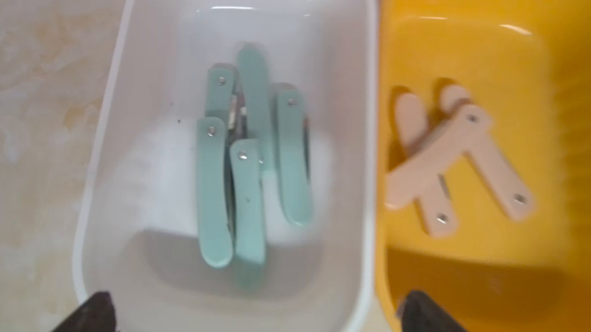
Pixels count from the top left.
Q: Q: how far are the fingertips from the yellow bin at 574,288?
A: It measures 250 millimeters.
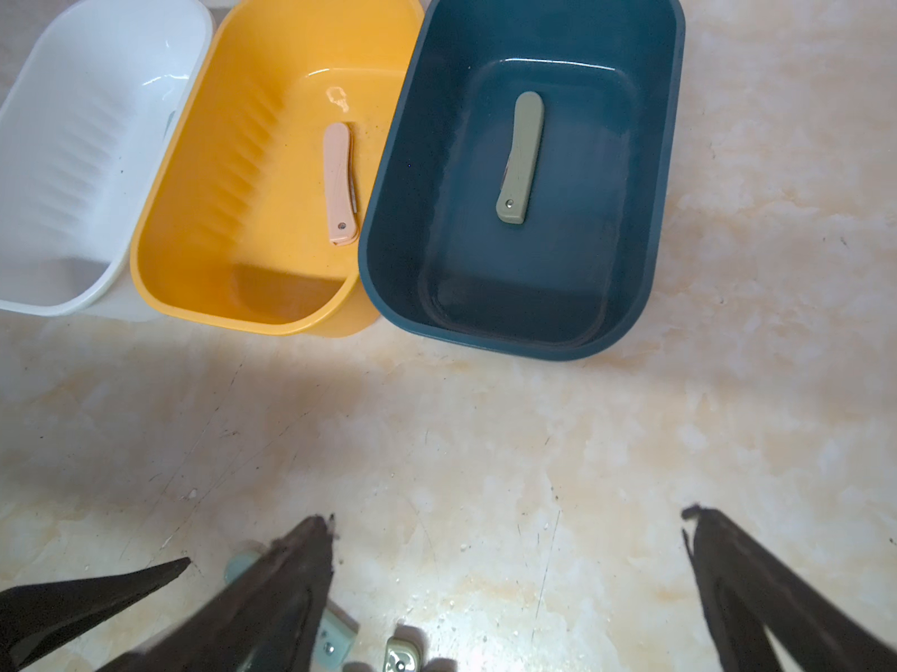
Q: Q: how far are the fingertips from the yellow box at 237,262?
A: It measures 319 millimeters.
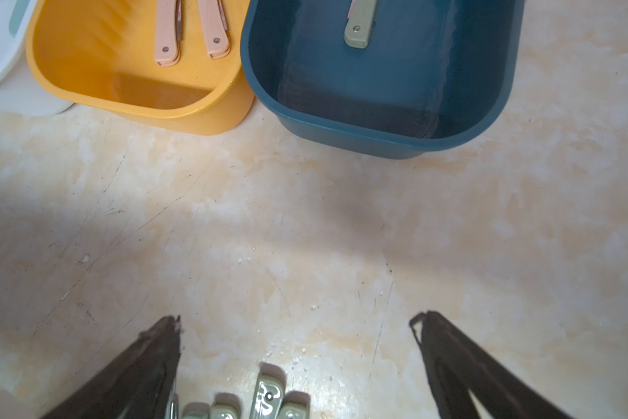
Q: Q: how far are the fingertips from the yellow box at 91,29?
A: It measures 283 millimeters.
